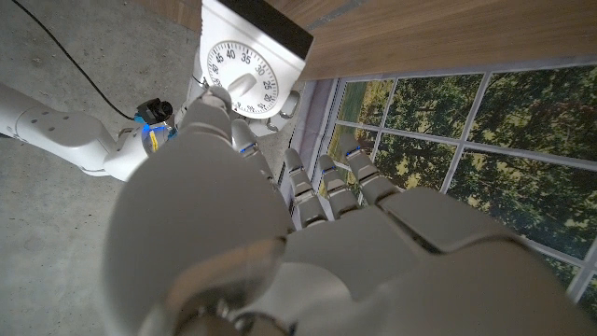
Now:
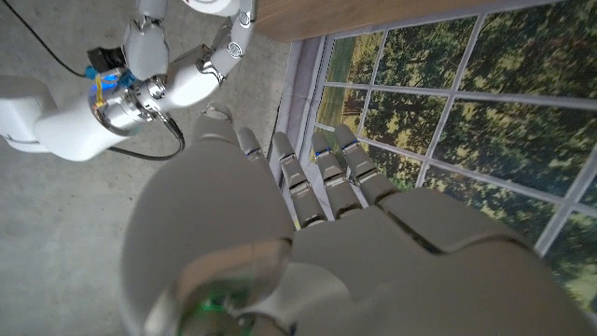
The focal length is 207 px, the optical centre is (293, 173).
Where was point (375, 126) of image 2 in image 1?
[385, 167]
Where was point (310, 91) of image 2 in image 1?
[321, 127]
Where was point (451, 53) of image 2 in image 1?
[459, 105]
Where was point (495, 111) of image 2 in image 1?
[505, 164]
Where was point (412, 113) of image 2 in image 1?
[422, 158]
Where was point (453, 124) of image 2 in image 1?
[463, 173]
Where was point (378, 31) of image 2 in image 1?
[388, 79]
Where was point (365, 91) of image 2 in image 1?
[375, 133]
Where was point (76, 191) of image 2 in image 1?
[94, 211]
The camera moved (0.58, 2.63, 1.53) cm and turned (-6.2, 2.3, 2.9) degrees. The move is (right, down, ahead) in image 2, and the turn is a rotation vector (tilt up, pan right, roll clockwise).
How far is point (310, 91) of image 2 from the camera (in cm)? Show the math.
Same point in image 1: (321, 127)
Lens distortion: small, but non-square pixels can throw off triangulation
Depth by eye ~ 77.9 cm
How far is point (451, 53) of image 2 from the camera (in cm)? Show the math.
Same point in image 1: (459, 105)
Lens distortion: small, but non-square pixels can throw off triangulation
Depth by eye ~ 41.5 cm
